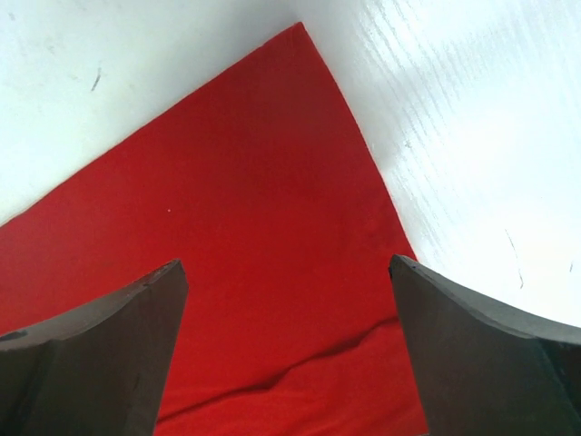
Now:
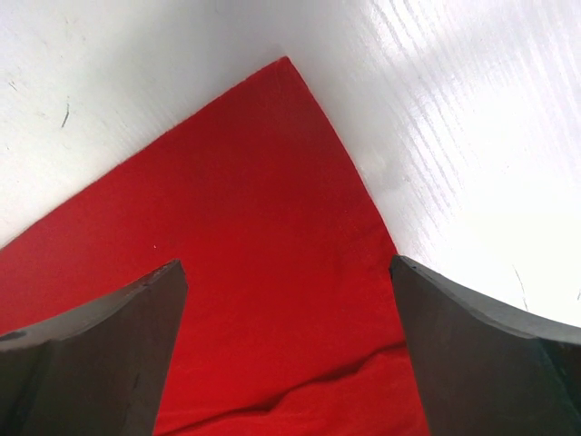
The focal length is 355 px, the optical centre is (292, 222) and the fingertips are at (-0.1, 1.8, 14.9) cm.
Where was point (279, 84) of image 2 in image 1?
[293, 49]
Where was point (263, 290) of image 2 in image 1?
[270, 258]
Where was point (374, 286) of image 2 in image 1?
[376, 254]
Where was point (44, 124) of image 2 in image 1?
[75, 88]
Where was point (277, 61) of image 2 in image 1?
[292, 27]
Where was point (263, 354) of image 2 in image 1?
[267, 327]
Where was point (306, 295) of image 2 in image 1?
[310, 264]
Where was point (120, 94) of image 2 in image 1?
[148, 59]
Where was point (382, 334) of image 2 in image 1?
[383, 306]
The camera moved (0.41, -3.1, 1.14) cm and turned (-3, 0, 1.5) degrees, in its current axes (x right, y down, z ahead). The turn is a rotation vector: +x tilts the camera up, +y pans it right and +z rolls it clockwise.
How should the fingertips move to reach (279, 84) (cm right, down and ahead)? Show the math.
Match in image 1: (293, 49)
Lens distortion: small
Corrected for the turn = (293, 49) rotated by (3, 0, -1.5) degrees = (288, 25)
Disparity in y = 25 - 84 = -59 px
Pixels from centre = 25 - 222 = -197 px
Depth = (focal length * move down - pixels from centre * move ahead) / disparity = (355 * (-3.1) - (-197) * 1.14) / (-59) = (-1100.5 - (-224.58)) / (-59) = -875.92 / (-59) = 14.8 cm
Right of the camera = (x - centre x) * depth / focal length = (279 - 292) * 14.8 / 355 = -0.5 cm
Down from the camera = (y - centre y) * depth / focal length = (84 - 222) * 14.8 / 355 = -5.8 cm
From the fingertips = (right, down, depth) - fingertips = (-0.5, -5.8, 14.8) - (-0.1, 1.8, 14.9) = (-0.4, -7.6, -0.1) cm
Between the fingers? no
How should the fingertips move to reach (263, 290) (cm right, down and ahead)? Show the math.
Match in image 1: (270, 258)
Lens distortion: small
Corrected for the turn = (270, 258) rotated by (3, 0, -1.5) degrees = (271, 240)
Disparity in y = 240 - 290 = -50 px
Pixels from centre = 240 - 222 = 18 px
Depth = (focal length * move down - pixels from centre * move ahead) / disparity = (355 * (-3.1) - 18 * 1.14) / (-50) = (-1100.5 - 20.52) / (-50) = -1121.02 / (-50) = 22.4 cm
Right of the camera = (x - centre x) * depth / focal length = (263 - 292) * 22.4 / 355 = -1.8 cm
Down from the camera = (y - centre y) * depth / focal length = (290 - 222) * 22.4 / 355 = 4.3 cm
From the fingertips = (right, down, depth) - fingertips = (-1.8, 4.3, 22.4) - (-0.1, 1.8, 14.9) = (-1.7, 2.5, 7.5) cm
Between the fingers? no
